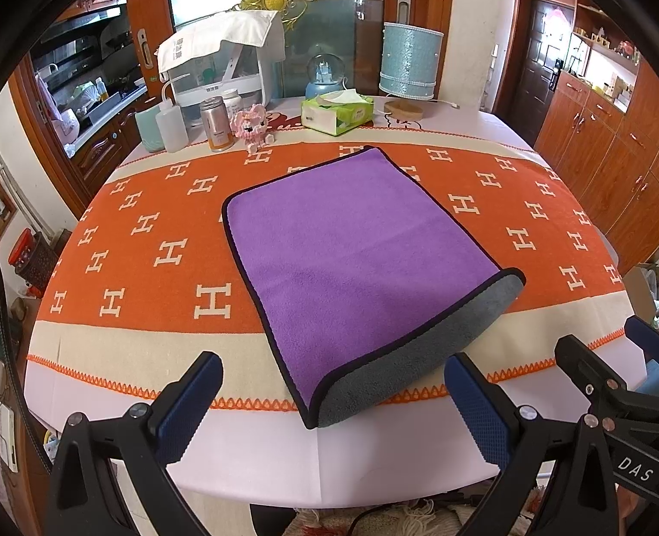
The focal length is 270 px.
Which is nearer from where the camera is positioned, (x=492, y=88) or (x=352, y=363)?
(x=352, y=363)

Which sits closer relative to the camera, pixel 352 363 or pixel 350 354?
pixel 352 363

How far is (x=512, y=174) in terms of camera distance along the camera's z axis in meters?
0.438

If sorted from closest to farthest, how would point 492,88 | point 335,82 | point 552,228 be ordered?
point 552,228 → point 335,82 → point 492,88

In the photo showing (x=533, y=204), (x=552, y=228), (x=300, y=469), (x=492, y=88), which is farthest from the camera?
(x=492, y=88)

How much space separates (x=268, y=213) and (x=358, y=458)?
31.0 centimetres

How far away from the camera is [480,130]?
0.557 m

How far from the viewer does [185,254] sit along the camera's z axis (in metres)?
0.321

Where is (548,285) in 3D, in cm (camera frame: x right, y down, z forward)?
(31.3, 2.1, 28.3)

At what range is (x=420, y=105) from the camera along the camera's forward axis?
63.2 centimetres

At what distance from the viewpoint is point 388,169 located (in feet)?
1.341

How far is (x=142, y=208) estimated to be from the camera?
387 mm

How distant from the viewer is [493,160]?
1.526 feet

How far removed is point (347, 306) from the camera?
10.62 inches

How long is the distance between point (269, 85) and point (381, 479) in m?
0.812

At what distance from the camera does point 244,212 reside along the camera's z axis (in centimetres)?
35.2

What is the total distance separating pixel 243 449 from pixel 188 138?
0.665m

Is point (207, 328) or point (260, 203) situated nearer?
point (207, 328)

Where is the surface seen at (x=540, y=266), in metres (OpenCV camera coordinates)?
(0.314, -0.006, 0.303)

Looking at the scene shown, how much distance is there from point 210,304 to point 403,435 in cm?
24.5

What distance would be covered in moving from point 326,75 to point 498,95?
3047 mm

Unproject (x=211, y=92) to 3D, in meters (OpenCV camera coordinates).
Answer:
(-0.287, -0.432, 0.499)

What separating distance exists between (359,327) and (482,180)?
372mm
